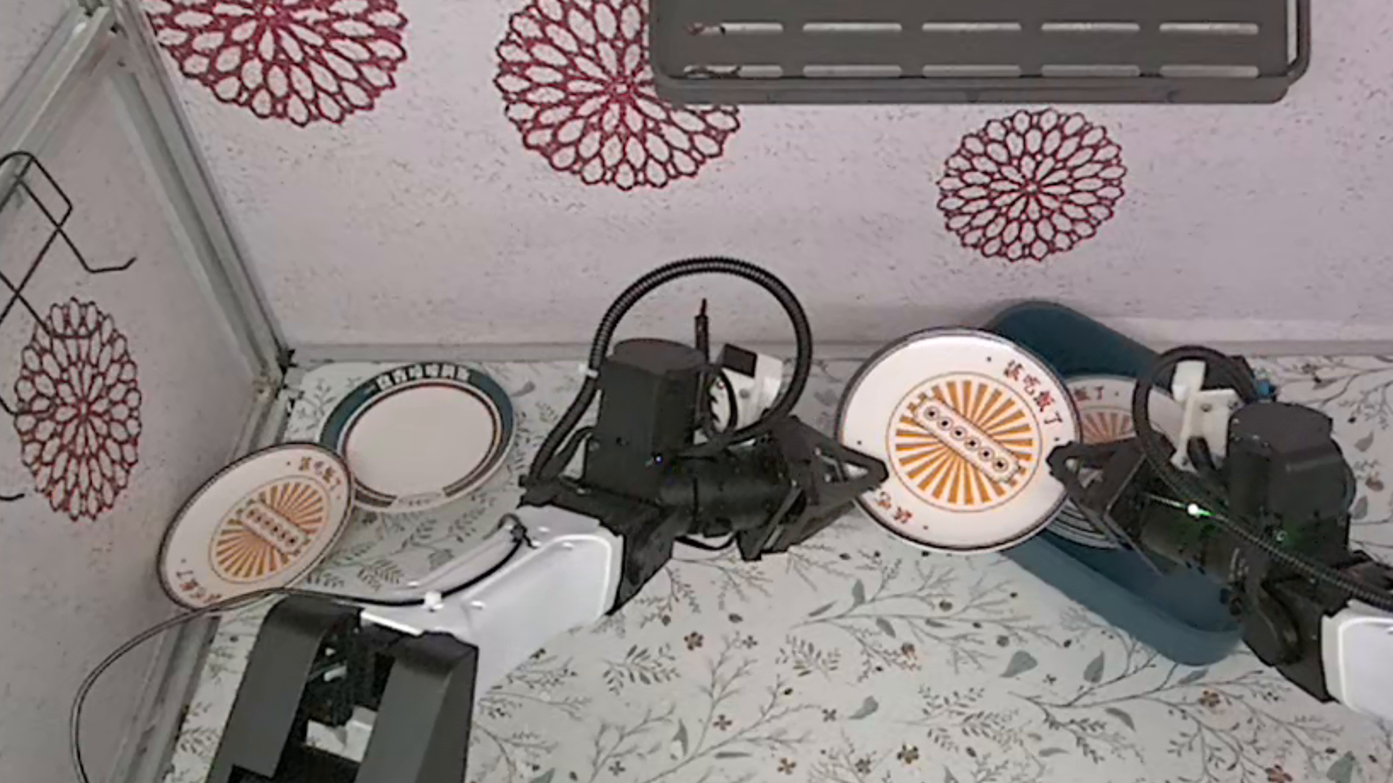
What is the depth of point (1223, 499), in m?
0.761
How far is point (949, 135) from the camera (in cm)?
112.0
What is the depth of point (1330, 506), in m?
0.723
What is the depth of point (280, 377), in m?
1.267
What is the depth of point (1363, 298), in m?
1.257
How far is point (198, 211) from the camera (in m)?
1.125
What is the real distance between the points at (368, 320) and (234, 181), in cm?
18.6
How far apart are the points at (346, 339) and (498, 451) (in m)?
0.260
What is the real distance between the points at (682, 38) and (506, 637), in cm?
61.2
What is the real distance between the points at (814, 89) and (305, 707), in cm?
60.4
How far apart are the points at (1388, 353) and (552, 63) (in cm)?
84.0
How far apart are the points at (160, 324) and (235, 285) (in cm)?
12.4
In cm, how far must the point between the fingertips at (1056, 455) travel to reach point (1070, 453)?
1.6
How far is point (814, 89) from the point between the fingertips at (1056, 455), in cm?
32.6
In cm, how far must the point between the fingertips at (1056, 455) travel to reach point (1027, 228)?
35.3
